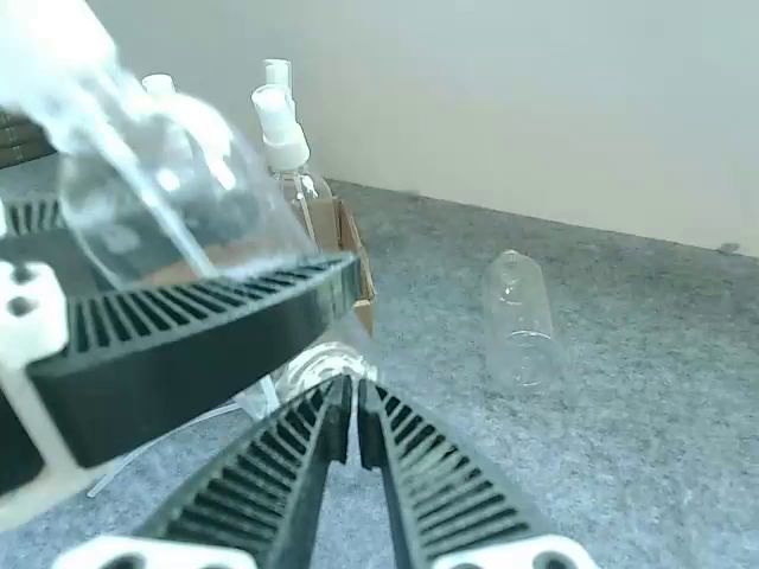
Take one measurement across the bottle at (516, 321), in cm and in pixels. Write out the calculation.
Real span ≈ 4.3 cm
Opposite edges: (486, 325), (550, 317)
Apparent span = √((550 - 486)² + (325 - 317)²) = 64 px
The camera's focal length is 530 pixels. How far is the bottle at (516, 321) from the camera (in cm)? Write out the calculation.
Distance from the camera = focal length × real span / apparent span = 530 × 4.3 / 64 = 35.6 cm
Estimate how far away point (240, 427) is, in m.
0.277
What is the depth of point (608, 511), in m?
0.232
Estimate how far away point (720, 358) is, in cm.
31.0
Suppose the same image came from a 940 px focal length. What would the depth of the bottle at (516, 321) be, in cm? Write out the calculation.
Distance from the camera = focal length × real span / apparent span = 940 × 4.3 / 64 = 63.2 cm
